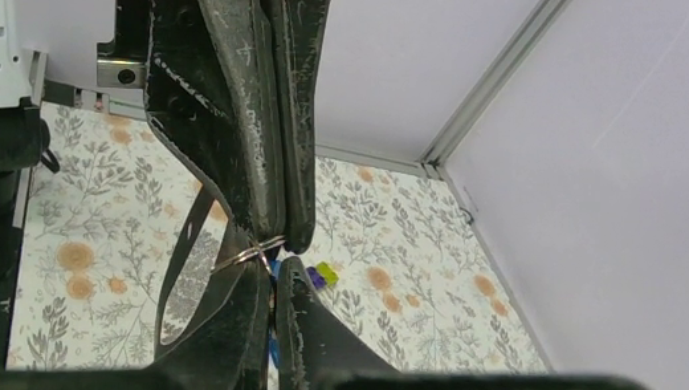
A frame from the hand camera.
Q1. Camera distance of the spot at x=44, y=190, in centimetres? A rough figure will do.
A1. about 63 cm

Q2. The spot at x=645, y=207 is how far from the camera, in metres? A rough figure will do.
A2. about 0.80 m

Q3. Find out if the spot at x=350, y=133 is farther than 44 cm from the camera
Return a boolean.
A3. true

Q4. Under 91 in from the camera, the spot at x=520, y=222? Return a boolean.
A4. true

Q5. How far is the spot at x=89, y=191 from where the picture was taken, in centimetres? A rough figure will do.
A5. about 66 cm

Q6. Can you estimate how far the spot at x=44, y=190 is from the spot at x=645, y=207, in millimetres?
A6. about 759 mm

